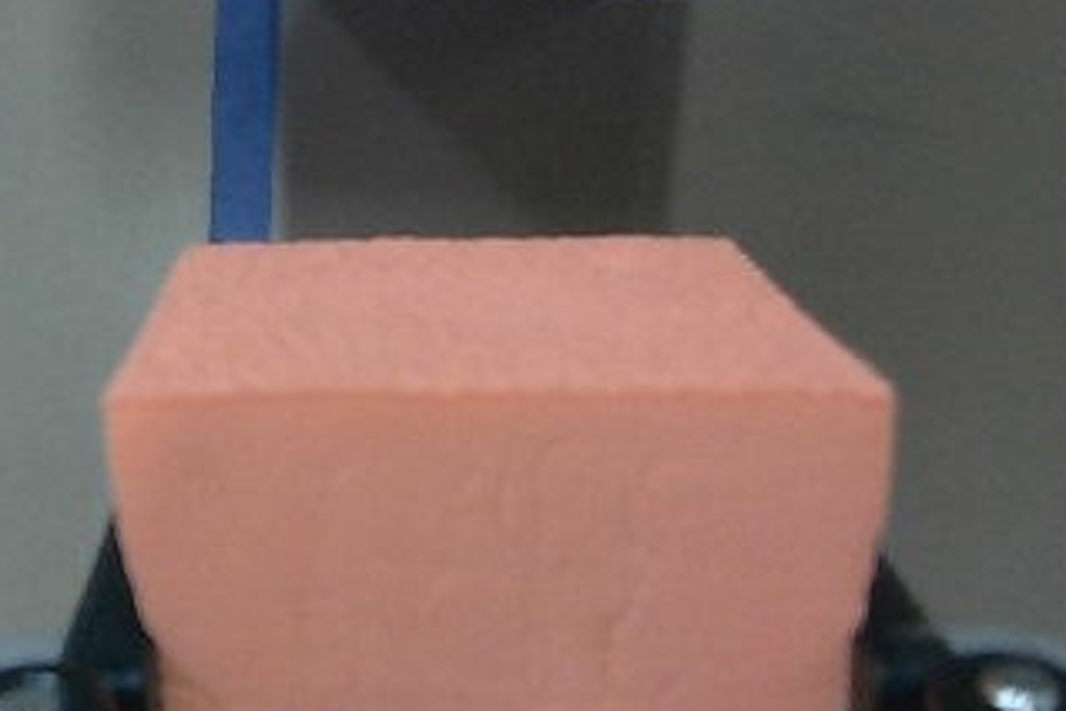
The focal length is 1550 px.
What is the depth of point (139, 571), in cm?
12.3
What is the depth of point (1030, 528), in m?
0.240
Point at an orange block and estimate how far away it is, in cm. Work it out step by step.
Pixel: (507, 521)
Opposite edges: (142, 607), (859, 607)
Size in pixels = 859 - 142 = 717 px
True size: about 5.7 cm
Distance = focal length * true size / size in pixels = 1550 * 5.7 / 717 = 12.3 cm
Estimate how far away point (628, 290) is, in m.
0.145
